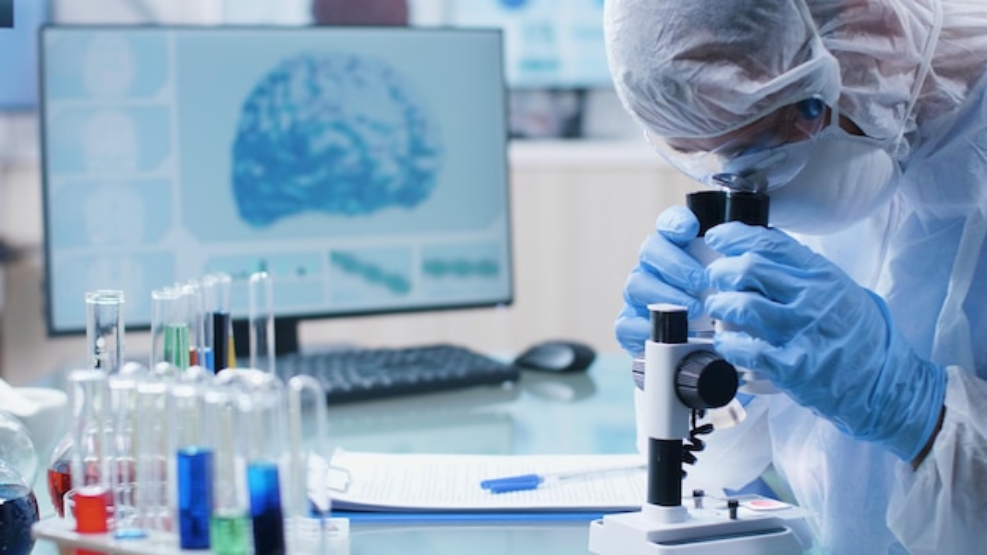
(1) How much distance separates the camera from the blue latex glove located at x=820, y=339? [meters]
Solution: 1.408
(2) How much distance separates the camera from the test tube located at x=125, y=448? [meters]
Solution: 1.241
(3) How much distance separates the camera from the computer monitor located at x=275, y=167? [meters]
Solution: 2.065
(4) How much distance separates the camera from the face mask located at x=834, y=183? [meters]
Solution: 1.481
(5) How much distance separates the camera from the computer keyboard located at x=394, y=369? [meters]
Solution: 2.034
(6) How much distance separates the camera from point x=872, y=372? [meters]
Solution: 1.414
